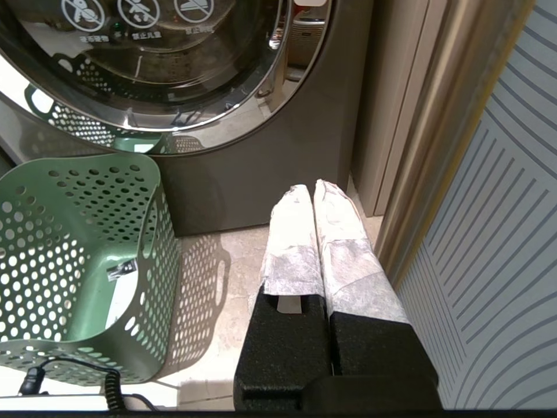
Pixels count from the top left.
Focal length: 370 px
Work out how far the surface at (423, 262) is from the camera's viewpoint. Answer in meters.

0.419 meters

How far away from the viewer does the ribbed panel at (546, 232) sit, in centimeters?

22.5 centimeters

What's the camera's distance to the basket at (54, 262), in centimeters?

78.7 centimeters

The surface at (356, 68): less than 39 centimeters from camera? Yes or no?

No

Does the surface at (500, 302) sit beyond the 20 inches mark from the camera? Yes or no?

No

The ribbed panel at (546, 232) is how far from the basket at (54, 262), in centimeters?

85.2 centimeters

